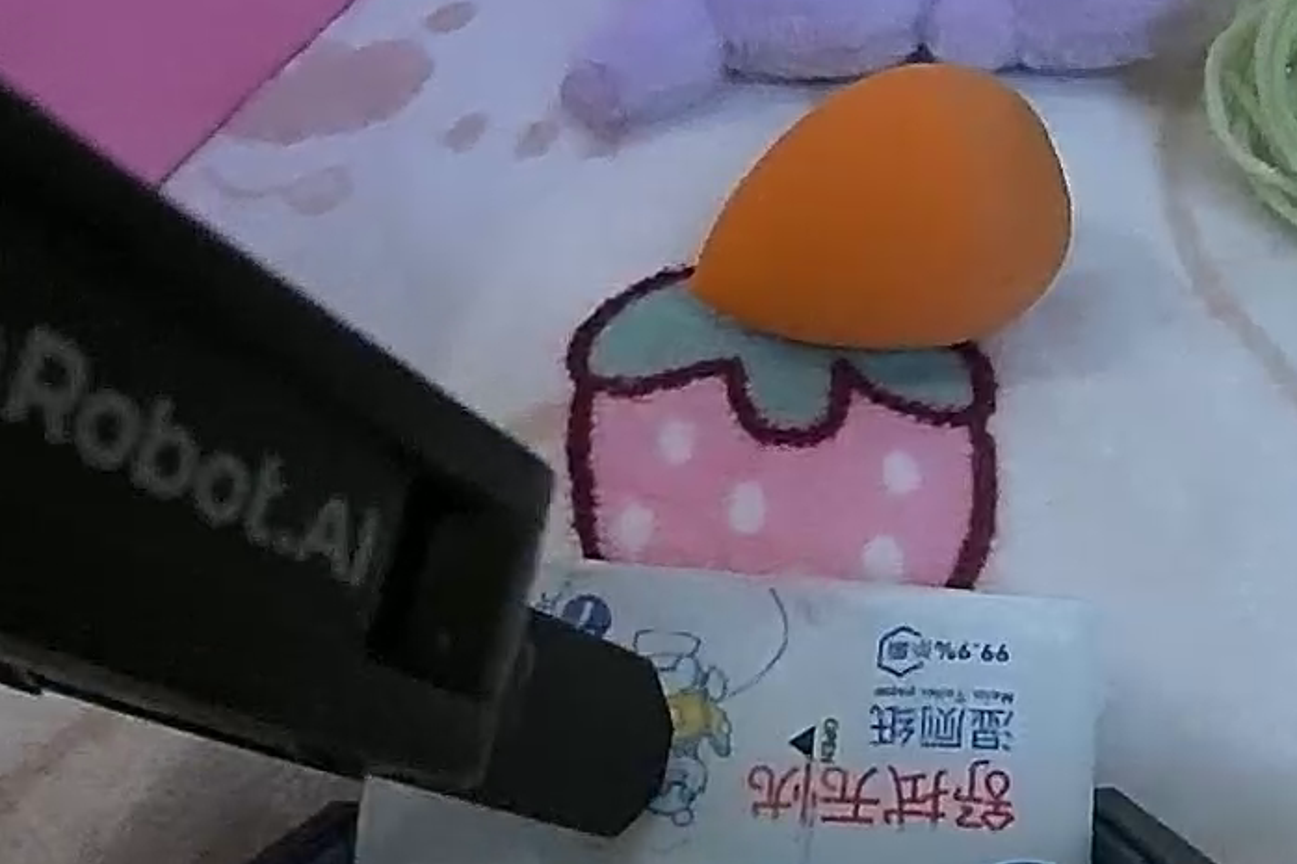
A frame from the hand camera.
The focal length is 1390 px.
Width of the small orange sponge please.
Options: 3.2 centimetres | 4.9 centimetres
4.9 centimetres
